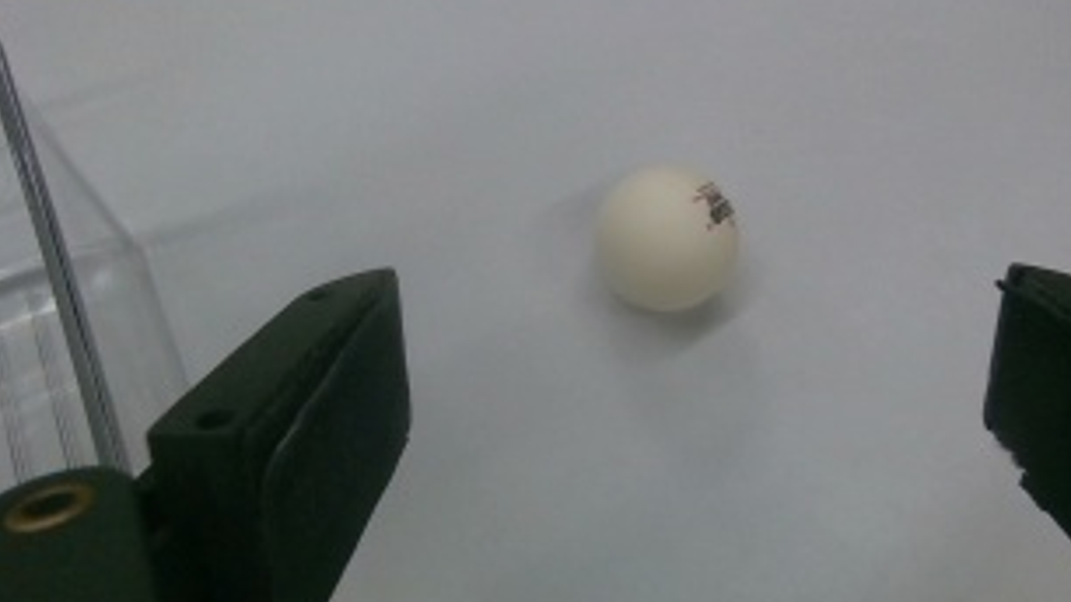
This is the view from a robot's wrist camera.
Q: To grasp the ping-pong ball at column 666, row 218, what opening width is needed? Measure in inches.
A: About 1.4 inches
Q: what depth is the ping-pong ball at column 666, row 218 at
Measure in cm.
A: About 19.3 centimeters
